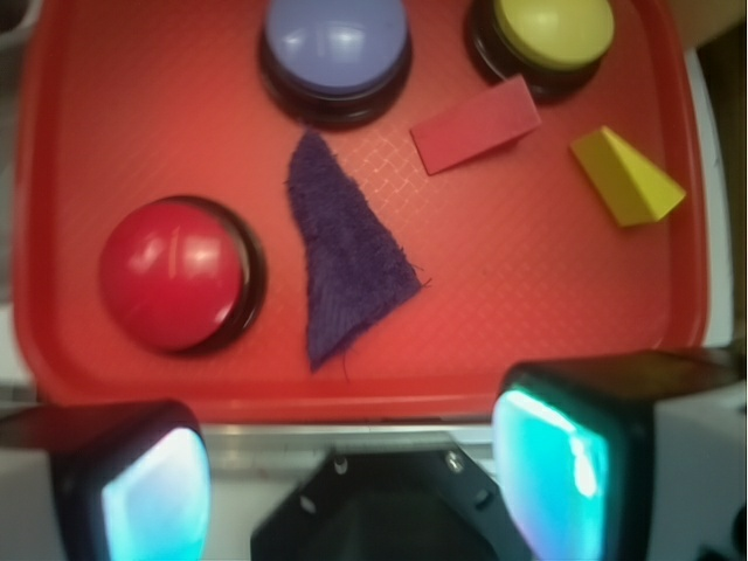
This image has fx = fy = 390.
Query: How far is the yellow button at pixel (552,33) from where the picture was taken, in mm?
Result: 193
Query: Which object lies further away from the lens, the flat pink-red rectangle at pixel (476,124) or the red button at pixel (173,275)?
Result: flat pink-red rectangle
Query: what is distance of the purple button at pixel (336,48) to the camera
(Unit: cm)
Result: 18.8
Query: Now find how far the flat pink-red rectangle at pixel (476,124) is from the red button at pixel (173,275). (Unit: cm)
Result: 17.8
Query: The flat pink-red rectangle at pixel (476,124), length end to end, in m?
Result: 0.067
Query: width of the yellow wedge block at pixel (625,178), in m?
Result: 0.033
